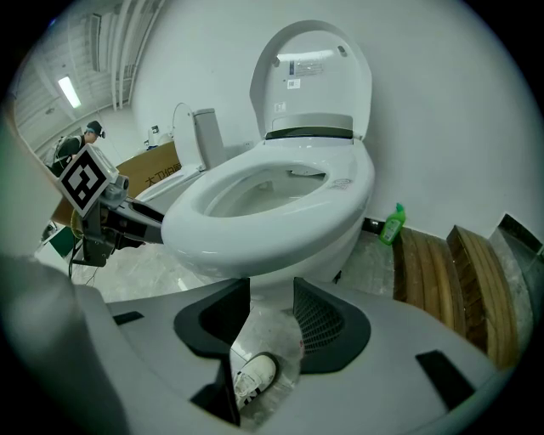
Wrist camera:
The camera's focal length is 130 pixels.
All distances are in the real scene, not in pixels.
Q1. How far does the spot at (158, 187) sit from the spot at (217, 103)? Tell me briefly.
A1. It comes to 0.702 meters.

Q2. I'd like the distance from the camera to the spot at (217, 103). Tell me briefly.
A2. 0.689 meters.

Q3. For this photo, is the spot at (345, 278) or the spot at (158, 187) closer to the camera? Tell me briefly.
A3. Should be the spot at (345, 278).

Q4. How far is it from the spot at (269, 115) over to the spot at (252, 104)? Tell me briefly.
A4. About 0.078 meters.

Q5. What is the distance between the camera and the spot at (252, 104)? Tell me briefly.
A5. The spot at (252, 104) sits about 0.406 meters away.

